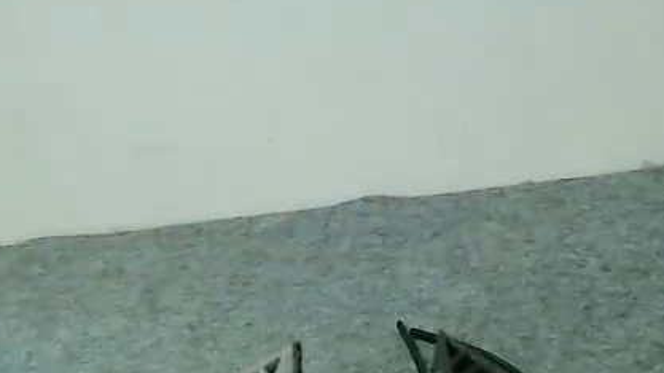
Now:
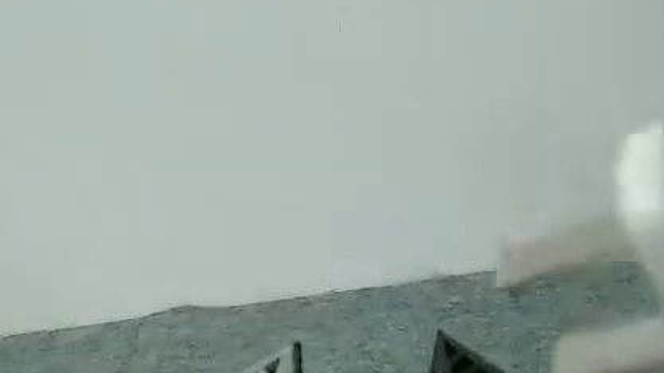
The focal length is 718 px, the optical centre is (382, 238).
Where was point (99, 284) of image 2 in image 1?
[293, 172]
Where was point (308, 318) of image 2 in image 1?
[502, 208]
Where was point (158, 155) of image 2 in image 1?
[349, 36]
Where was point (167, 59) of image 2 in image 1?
out of view
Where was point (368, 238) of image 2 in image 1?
[569, 124]
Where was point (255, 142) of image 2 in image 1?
[449, 18]
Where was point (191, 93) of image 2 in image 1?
out of view
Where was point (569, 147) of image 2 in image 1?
out of view
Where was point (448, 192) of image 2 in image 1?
out of view
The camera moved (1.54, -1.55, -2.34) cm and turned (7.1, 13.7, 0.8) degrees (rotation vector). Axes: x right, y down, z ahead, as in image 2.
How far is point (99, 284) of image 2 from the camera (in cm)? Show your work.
Same point in image 1: (293, 172)
Lens distortion: small
Without the rotation = (293, 172) rotated by (-7.1, -13.7, -0.8) degrees = (110, 263)
Shift in y = 263 - 284 = -21 px
Pixels from centre = 263 - 238 = 25 px
Depth = (focal length * move down - pixels from centre * move ahead) / shift = (718 * (-1.55) - 25 * (-2.34)) / (-21) = (-1112.9 - (-58.5)) / (-21) = -1054.4 / (-21) = 50.2 cm
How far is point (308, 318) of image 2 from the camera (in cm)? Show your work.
Same point in image 1: (502, 208)
Lens distortion: small
Without the rotation = (502, 208) rotated by (-7.1, -13.7, -0.8) degrees = (329, 297)
Shift in x = 329 - 308 = 21 px
Pixels from centre = 329 - 382 = -53 px
Depth = (focal length * move right - pixels from centre * move ahead) / shift = (718 * 1.54 - (-53) * (-2.34)) / 21 = (1105.72 - 124.02) / 21 = 981.7 / 21 = 46.7 cm
